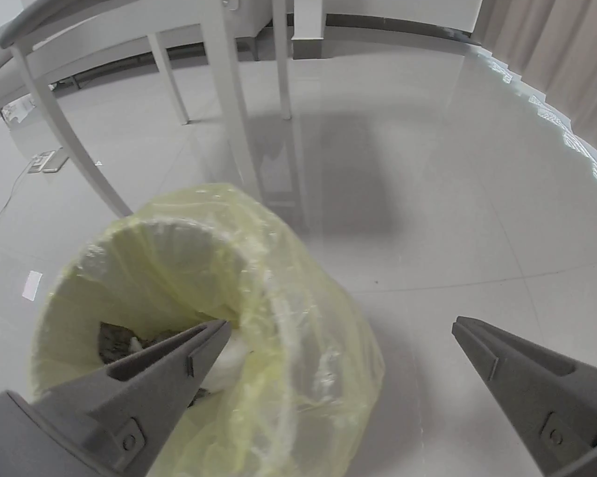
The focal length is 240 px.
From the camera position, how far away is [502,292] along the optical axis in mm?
350

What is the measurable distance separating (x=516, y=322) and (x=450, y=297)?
0.14 m

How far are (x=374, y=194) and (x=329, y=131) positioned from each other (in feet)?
0.82

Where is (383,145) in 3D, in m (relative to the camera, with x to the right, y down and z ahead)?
(0.220, -0.243, 0.574)

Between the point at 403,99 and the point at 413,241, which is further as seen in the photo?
the point at 403,99

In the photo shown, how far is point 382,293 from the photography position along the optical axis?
1.268 ft

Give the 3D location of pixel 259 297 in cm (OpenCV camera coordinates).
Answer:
(-2.6, 3.9, 16.1)

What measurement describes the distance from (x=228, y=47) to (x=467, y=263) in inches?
19.82

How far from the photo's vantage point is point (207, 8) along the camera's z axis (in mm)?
166

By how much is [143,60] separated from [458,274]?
5.956ft

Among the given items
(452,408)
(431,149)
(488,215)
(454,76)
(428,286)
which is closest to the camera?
(452,408)

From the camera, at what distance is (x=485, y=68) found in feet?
2.99

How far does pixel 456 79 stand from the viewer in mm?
800

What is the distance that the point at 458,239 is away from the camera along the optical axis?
1.368ft

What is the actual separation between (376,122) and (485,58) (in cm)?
135.9

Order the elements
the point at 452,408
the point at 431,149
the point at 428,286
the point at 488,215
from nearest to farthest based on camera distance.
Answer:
the point at 452,408, the point at 428,286, the point at 488,215, the point at 431,149

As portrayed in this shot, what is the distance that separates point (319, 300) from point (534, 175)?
775 mm

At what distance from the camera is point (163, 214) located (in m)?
0.20

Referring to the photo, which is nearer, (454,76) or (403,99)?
(403,99)

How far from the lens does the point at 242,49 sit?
3.474 ft

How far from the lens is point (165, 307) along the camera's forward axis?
0.839ft

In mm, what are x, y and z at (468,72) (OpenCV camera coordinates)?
(862, -850, 865)

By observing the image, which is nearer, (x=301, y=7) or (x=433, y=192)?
(x=433, y=192)
